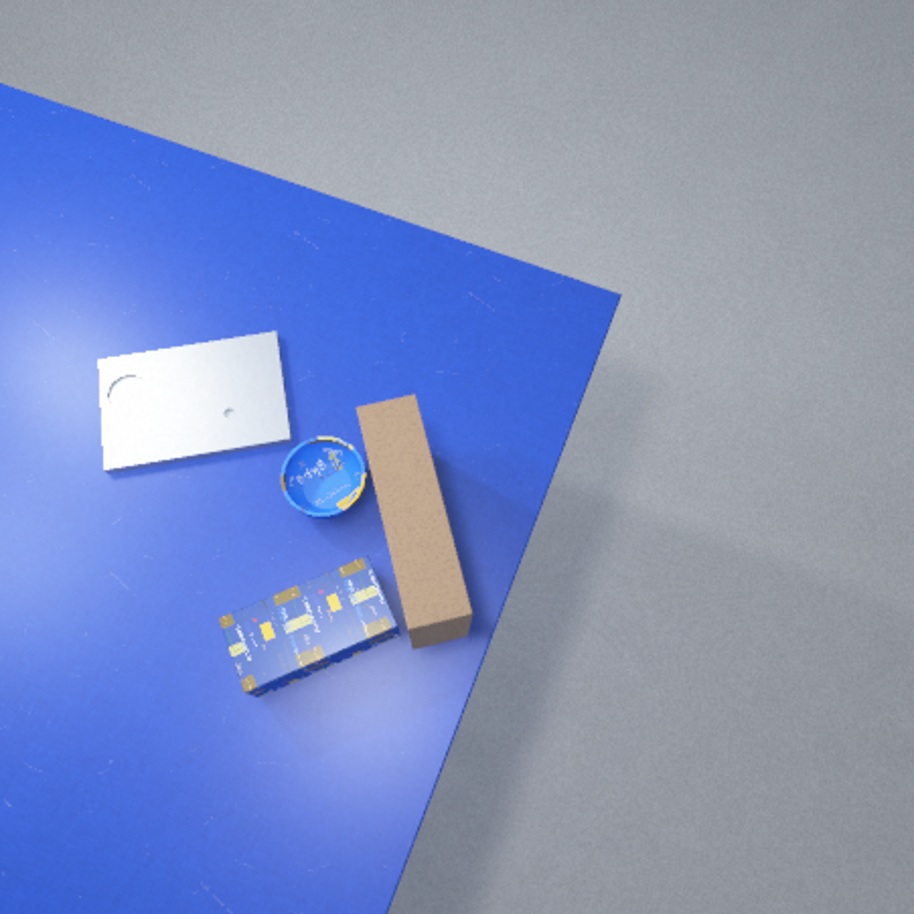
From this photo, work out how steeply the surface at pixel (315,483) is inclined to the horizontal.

2°

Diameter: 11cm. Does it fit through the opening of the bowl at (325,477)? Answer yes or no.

no

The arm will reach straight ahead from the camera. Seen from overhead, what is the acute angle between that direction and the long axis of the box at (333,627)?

62°

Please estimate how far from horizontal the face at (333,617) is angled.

0°

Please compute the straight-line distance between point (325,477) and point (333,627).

16cm

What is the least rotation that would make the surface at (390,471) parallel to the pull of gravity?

90°

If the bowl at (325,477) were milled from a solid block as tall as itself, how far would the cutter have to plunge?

3cm

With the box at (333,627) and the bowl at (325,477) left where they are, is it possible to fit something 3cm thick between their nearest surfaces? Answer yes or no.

yes

